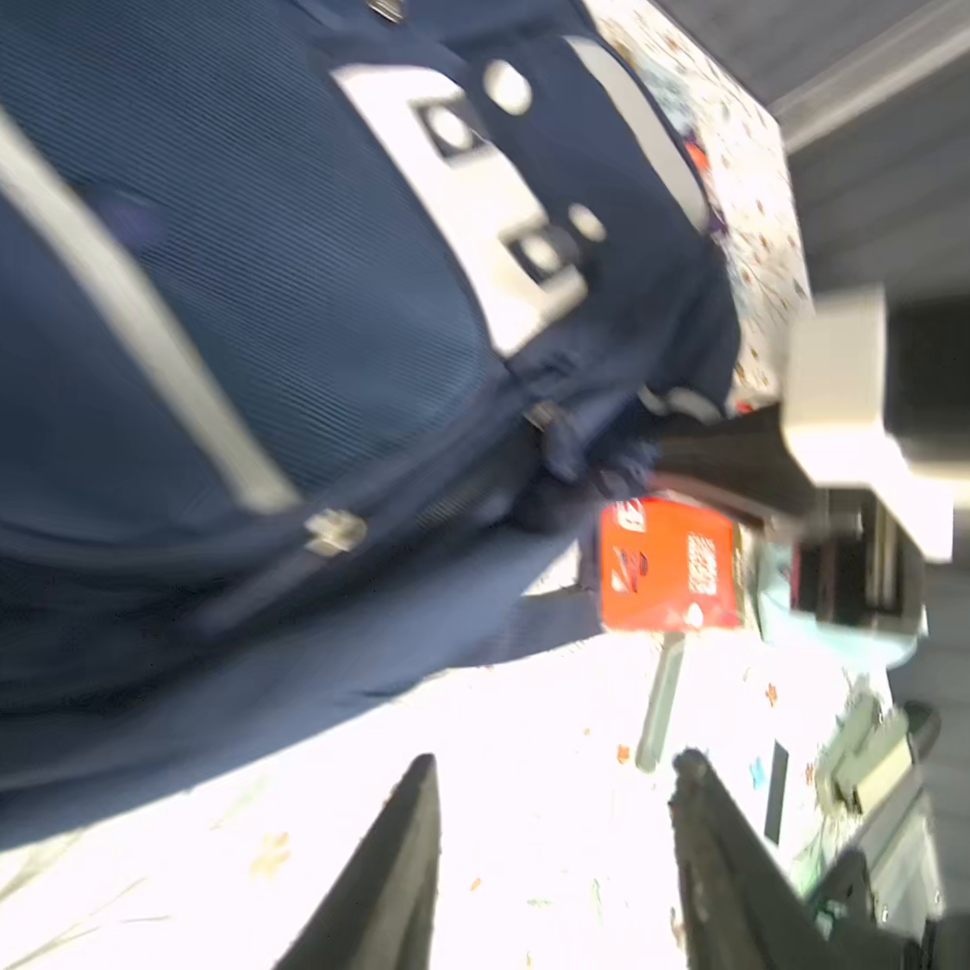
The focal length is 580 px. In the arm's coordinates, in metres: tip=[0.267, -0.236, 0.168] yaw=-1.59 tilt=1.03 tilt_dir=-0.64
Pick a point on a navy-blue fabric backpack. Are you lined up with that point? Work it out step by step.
Navy-blue fabric backpack: pixel (223, 260)
Where the gripper would land if it went straight down: (315, 734)
Offset right in the picture: about -0.041 m
Offset up in the picture: about 0.112 m
Picture right, in the arm's axes = (cos(yaw), sin(yaw)) = (cos(-1.59), sin(-1.59)) = (-0.019, -1.000)
Picture up, in the arm's axes = (-sin(yaw), cos(yaw)) = (1.000, -0.019)
Move = offset right * picture right + offset up * picture up = -0.041 * (-0.019, -1.000) + 0.112 * (1.000, -0.019) = (0.113, 0.039) m
Goal = tip + move = (0.267, -0.236) + (0.113, 0.039) = (0.380, -0.197) m
Length of the move = sqrt(0.113^2 + 0.039^2) = 0.120 m
Lined up (within 0.02 m)? 0.120 >= 0.02, so no
